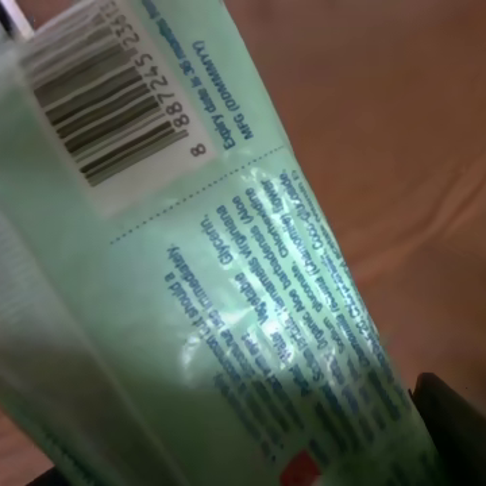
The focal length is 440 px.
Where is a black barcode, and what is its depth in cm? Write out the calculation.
Position in the image: (114, 128)
Edge pixels: (50, 123), (137, 69)
Span in the image = √((137 - 50)² + (123 - 69)²) = 102 px
True span ≈ 1.4 cm
Depth = focal length · true span / span in the image = 440 · 1.4 / 102 = 6.0 cm
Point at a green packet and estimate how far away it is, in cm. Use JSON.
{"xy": [99, 243], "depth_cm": 6.0}
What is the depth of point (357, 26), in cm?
44.1
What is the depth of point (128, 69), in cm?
6.1
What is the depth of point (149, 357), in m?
0.06
